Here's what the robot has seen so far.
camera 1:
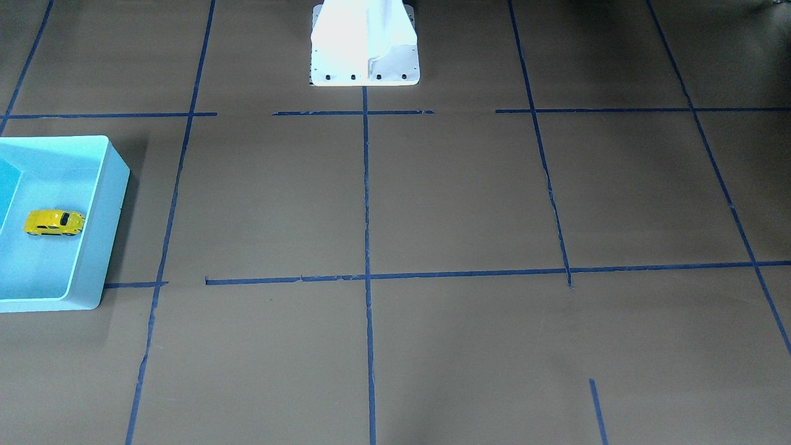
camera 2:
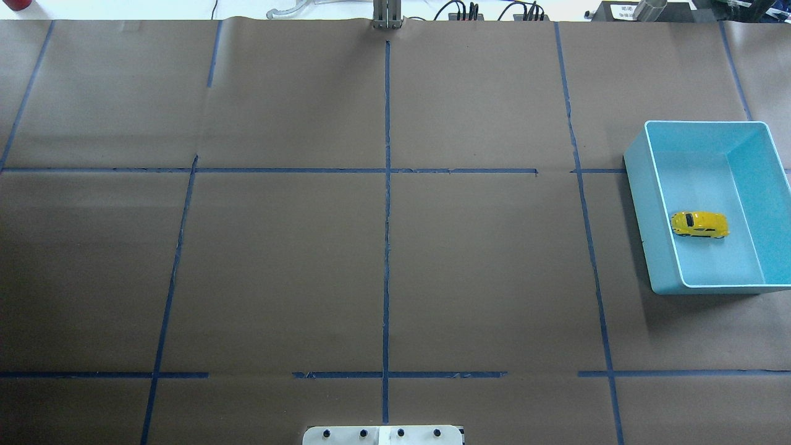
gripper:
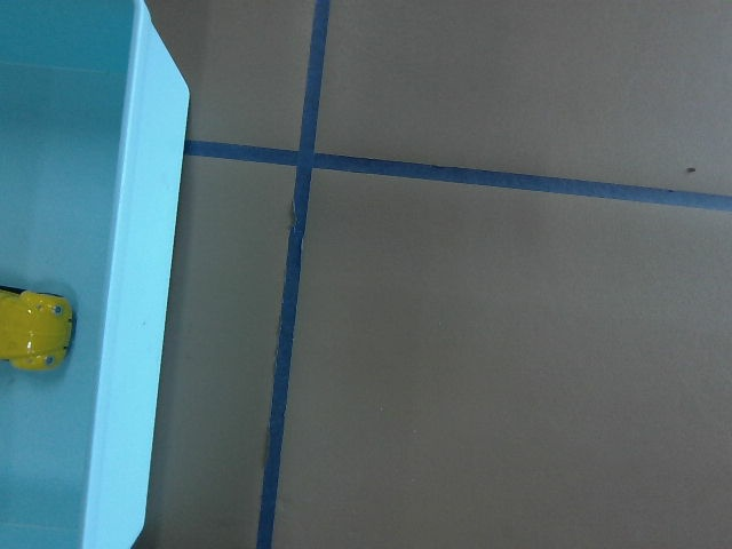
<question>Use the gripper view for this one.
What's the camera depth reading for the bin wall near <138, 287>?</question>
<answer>29.0 cm</answer>
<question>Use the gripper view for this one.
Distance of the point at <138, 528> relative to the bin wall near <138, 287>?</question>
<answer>16.1 cm</answer>
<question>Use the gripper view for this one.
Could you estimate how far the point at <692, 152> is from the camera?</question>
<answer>35.7 cm</answer>
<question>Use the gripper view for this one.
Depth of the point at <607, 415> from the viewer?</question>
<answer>35.2 cm</answer>
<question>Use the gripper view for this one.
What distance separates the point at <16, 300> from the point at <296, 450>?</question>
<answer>20.1 cm</answer>
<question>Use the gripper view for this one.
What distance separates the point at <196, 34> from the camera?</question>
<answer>35.6 cm</answer>
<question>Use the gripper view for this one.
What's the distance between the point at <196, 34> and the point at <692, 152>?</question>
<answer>34.5 cm</answer>
